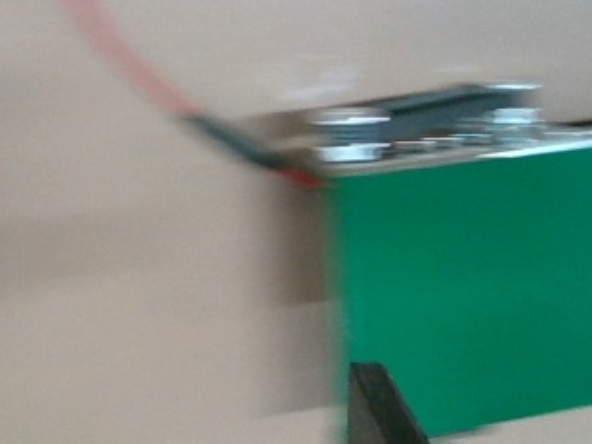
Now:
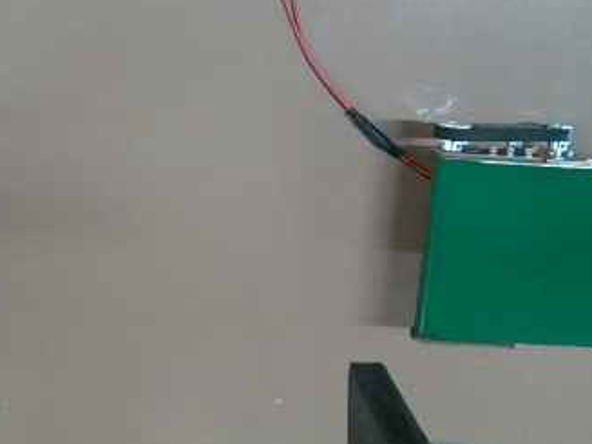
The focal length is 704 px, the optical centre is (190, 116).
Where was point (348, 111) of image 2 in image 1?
[186, 113]
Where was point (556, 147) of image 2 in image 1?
[505, 118]
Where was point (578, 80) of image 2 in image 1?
[519, 8]
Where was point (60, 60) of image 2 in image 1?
out of view
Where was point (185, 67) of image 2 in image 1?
out of view
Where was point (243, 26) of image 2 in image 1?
out of view
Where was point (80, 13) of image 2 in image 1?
out of view
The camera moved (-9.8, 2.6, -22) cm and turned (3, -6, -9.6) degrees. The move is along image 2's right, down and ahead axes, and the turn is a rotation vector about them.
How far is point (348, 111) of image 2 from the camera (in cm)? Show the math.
Match in image 1: (186, 113)
Lens distortion: small
Corrected for the turn = (186, 113) rotated by (-3, 6, 9.6) degrees = (257, 155)
Disparity in x = 257 − 348 = -91 px
Pixels from centre = 257 − 190 = 67 px
Depth = (focal length × move right − pixels from centre × move ahead) / disparity = (704 × (-9.8) − 67 × (-22)) / (-91) = (-6899.2 − (-1474)) / (-91) = -5425.2 / (-91) = 59.6 cm
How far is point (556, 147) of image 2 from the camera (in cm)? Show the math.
Match in image 1: (505, 118)
Lens distortion: small
Corrected for the turn = (505, 118) rotated by (-3, 6, 9.6) degrees = (591, 218)
Disparity in y = 218 − 147 = 71 px
Pixels from centre = 218 − 116 = 102 px
Depth = (focal length × move down − pixels from centre × move ahead) / disparity = (704 × 2.6 − 102 × (-22)) / 71 = (1830.4 − (-2244)) / 71 = 4074.4 / 71 = 57.4 cm
